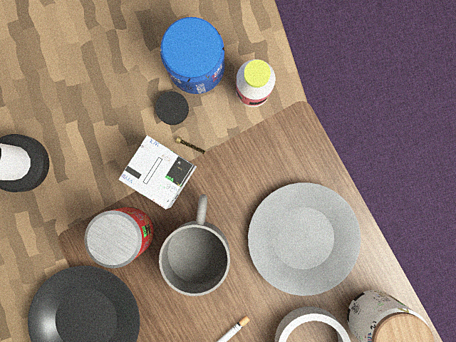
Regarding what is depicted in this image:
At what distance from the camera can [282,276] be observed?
827mm

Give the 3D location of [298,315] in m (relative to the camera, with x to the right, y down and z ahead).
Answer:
(0.090, 0.183, 0.800)

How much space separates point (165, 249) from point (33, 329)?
8.18 inches

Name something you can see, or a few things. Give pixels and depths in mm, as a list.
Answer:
- bottle (254,83): 715 mm
- can (118,236): 718 mm

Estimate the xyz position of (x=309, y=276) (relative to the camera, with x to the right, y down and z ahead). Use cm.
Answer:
(10.7, 13.9, 83.0)

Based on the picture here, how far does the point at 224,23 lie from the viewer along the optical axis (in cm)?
84.6

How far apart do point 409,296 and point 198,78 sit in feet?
1.321

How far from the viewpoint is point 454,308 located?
5.374 ft

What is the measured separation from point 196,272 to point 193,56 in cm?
28.9

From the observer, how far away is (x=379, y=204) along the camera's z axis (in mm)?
1643

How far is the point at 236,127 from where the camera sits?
0.843 meters

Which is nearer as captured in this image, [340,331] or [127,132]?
[340,331]

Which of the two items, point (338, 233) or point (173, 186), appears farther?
point (338, 233)

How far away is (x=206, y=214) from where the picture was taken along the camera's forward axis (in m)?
0.841

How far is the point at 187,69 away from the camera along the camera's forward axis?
72.0cm

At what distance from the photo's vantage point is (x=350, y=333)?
0.838m

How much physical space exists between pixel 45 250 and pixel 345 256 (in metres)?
0.398

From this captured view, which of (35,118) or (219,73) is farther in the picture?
(35,118)
